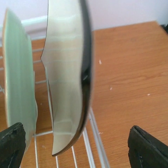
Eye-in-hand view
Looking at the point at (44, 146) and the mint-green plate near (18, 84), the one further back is the point at (44, 146).
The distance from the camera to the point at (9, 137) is 7cm.
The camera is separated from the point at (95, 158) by 23cm.
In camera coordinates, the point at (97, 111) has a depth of 27cm.
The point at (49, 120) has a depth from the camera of 26cm.
